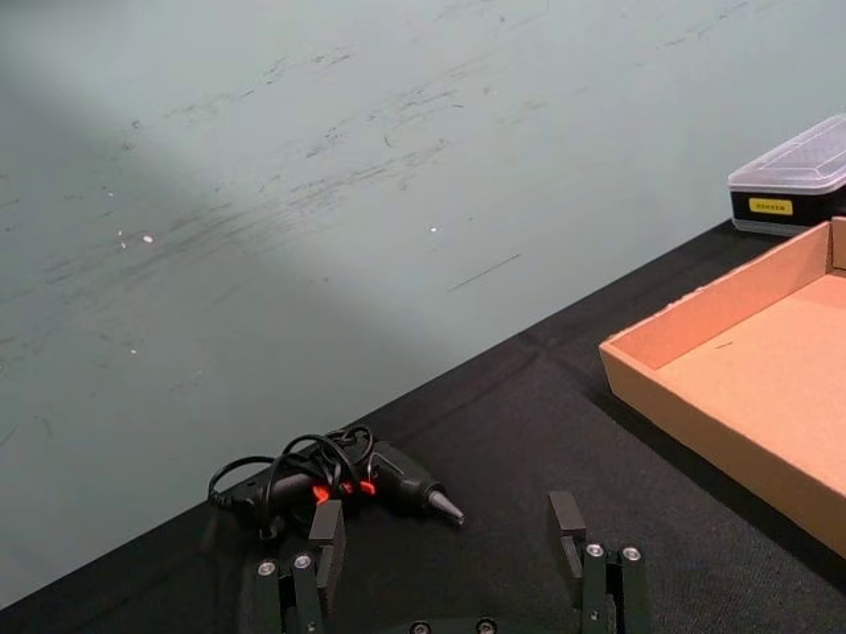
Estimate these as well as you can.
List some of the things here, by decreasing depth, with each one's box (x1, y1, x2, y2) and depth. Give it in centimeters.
- black plastic storage box: [728, 115, 846, 235]; 40.8 cm
- brown cardboard box: [600, 218, 846, 557]; 32.0 cm

